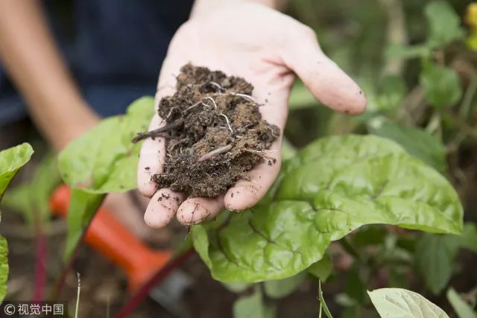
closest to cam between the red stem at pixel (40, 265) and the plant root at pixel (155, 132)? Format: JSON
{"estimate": "plant root"}
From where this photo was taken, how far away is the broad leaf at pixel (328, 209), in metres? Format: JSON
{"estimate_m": 0.578}
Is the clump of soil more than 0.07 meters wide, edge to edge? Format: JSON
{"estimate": true}
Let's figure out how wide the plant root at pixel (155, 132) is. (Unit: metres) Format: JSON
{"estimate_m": 0.005}
